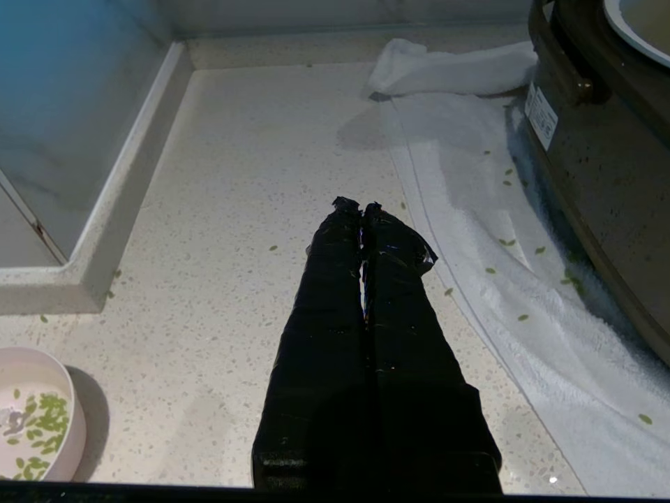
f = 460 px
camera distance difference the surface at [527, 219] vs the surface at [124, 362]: 88 mm
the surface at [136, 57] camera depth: 493 mm
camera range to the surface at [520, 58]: 576 mm
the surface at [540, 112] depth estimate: 393 mm
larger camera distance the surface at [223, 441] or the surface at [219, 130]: The surface at [219, 130]
